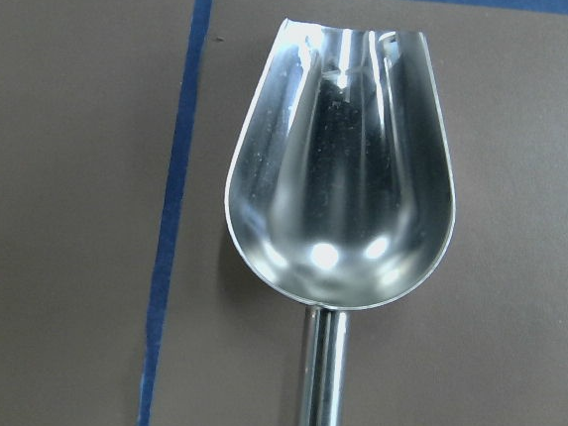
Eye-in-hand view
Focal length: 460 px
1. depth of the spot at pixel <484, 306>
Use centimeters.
23.5 cm
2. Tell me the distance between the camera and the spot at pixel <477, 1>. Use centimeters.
24.8 cm
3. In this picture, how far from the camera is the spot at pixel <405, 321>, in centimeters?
23.4 cm
